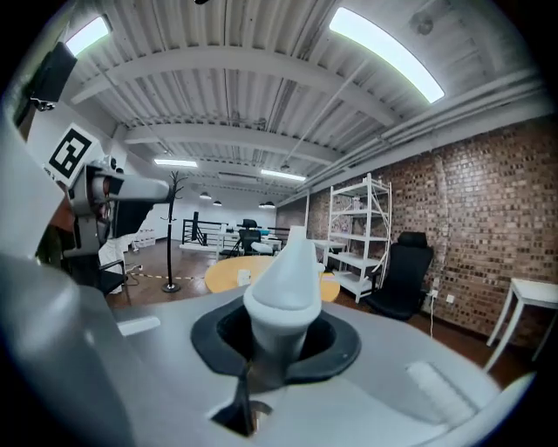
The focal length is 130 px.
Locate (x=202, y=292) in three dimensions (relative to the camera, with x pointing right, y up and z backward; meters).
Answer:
(-1.103, -1.023, -1.558)

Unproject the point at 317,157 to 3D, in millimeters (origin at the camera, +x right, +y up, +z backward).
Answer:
(785, 1336, -2576)

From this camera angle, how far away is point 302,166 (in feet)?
12.129

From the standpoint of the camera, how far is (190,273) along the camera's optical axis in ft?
6.736

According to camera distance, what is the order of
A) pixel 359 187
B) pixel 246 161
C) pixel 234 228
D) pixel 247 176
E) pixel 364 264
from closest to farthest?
1. pixel 364 264
2. pixel 359 187
3. pixel 234 228
4. pixel 246 161
5. pixel 247 176

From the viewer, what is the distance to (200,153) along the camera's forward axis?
3172 mm

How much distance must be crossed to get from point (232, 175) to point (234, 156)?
0.806 meters

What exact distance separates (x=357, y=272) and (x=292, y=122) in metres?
3.107

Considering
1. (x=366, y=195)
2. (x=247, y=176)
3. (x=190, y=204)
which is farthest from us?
(x=190, y=204)

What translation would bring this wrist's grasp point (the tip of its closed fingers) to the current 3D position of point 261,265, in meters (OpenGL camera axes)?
(-0.162, -0.337, -0.982)

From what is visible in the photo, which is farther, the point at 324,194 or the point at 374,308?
the point at 324,194

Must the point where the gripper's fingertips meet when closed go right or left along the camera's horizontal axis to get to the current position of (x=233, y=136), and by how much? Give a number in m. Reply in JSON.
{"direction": "left", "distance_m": 0.883}

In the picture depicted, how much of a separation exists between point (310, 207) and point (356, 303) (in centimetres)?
346.2

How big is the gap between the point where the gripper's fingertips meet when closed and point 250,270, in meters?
0.941

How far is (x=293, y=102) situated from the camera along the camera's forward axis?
60.60 inches

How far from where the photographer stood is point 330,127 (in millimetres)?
1987

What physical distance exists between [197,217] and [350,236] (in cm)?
512.3

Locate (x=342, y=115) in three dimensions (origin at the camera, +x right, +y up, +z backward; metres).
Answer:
(0.974, 1.664, -1.644)

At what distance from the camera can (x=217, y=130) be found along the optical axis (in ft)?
6.724

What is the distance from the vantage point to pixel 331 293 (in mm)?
667

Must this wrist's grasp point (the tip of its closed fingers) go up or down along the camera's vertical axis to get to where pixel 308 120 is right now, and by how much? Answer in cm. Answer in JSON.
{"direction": "up", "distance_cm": 175.5}

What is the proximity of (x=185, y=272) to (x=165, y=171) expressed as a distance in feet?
13.176

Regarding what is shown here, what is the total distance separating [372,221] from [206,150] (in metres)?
4.305

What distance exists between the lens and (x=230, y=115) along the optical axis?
1844 millimetres

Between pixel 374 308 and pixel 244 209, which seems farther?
pixel 244 209

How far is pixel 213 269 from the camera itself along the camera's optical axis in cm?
86.1

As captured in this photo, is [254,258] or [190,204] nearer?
[254,258]
